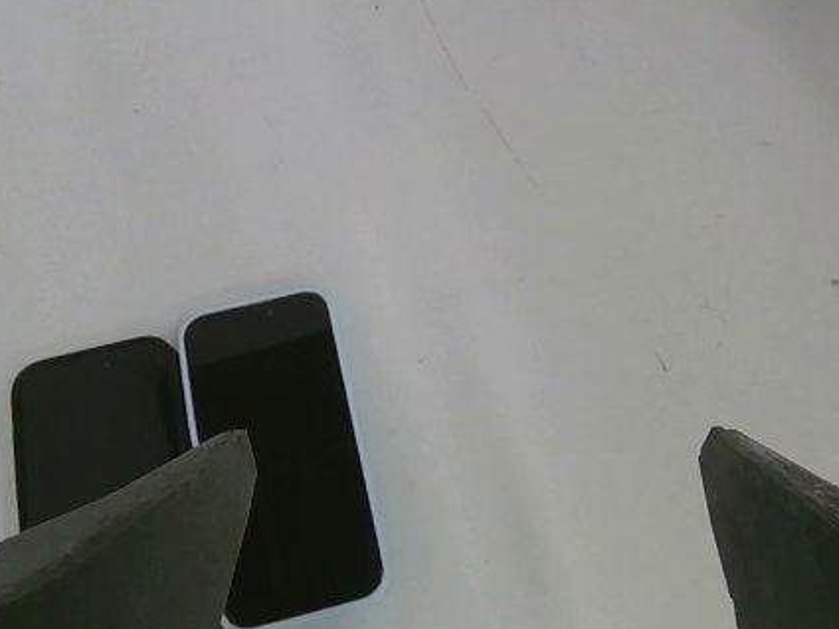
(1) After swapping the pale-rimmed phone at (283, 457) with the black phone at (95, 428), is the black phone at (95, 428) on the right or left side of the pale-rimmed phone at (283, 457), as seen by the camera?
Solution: right
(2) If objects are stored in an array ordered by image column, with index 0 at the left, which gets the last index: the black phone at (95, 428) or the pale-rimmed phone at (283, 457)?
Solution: the pale-rimmed phone
